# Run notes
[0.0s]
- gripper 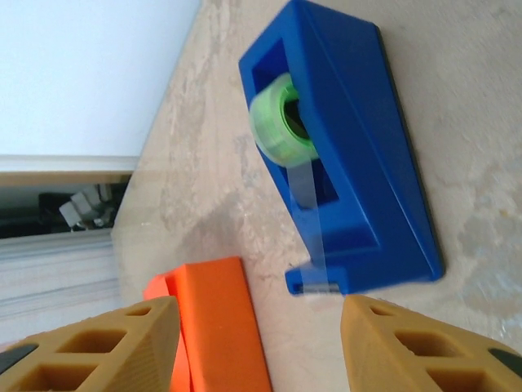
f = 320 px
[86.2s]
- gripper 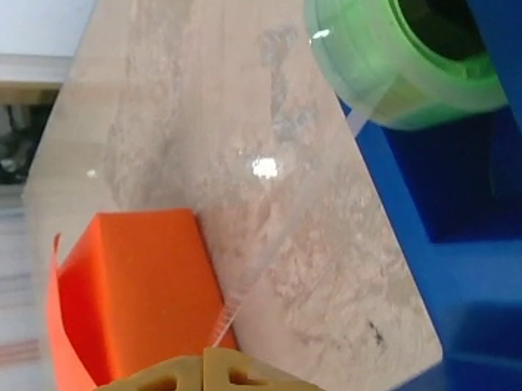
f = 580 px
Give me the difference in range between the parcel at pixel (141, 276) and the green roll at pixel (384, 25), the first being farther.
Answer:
206 millimeters
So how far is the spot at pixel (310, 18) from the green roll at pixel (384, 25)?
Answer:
17 millimeters
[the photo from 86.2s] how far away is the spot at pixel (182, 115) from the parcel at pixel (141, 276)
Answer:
110 millimeters
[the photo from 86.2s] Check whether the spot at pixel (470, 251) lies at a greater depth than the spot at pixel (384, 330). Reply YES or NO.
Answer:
NO
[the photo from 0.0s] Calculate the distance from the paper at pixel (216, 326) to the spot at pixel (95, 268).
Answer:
750 millimeters
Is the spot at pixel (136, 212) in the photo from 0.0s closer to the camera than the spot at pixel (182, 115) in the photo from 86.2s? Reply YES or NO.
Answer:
NO
